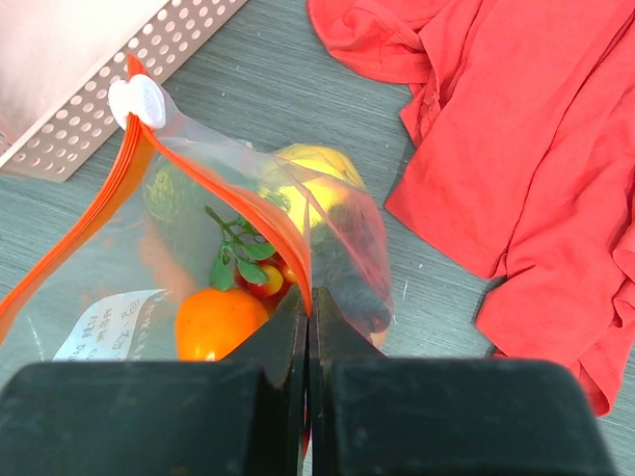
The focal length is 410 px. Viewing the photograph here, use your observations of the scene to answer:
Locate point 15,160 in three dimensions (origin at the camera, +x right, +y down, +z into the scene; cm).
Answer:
(-21.7, -5.6, 28.9)

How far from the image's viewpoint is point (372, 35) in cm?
33.6

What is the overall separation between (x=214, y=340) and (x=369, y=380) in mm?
228

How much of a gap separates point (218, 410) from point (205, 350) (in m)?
0.227

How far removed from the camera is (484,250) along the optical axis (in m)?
0.345

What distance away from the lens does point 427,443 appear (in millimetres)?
30

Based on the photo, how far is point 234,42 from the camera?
0.368 meters

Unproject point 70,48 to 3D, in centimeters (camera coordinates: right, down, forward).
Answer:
(-22.6, -17.4, 37.1)

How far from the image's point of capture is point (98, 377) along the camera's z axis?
34mm

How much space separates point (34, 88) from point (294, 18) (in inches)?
9.67

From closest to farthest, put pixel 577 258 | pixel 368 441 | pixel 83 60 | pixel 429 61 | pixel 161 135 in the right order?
pixel 368 441
pixel 161 135
pixel 577 258
pixel 429 61
pixel 83 60

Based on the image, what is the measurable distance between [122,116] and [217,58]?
282 mm

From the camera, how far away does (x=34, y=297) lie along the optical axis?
1.174 feet

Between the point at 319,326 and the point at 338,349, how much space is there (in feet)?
0.051

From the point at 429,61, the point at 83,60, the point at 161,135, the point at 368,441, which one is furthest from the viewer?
the point at 83,60

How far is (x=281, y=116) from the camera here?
0.362 meters

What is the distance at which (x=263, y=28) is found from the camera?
36.8 cm

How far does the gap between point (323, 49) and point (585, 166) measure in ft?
0.791

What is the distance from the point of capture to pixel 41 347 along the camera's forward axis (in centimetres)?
35.7

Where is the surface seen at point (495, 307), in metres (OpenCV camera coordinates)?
(0.146, 0.057, 0.334)

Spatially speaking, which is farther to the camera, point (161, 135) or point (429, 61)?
point (429, 61)

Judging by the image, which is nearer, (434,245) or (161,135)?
(161,135)

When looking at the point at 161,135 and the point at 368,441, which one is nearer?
the point at 368,441
